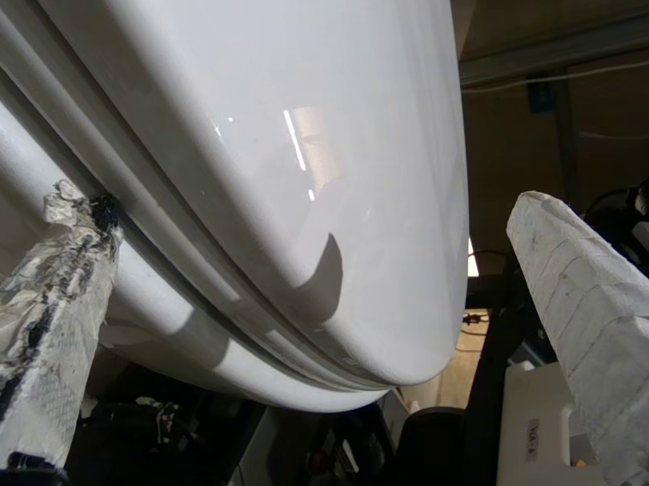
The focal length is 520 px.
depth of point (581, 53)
Maybe 115.7cm.
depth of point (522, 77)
Maybe 123.0cm.
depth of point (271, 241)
Maybe 14.2cm.
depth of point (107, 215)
Maybe 11.8cm.
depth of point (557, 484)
Maybe 38.8cm.
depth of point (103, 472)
Maybe 47.9cm.
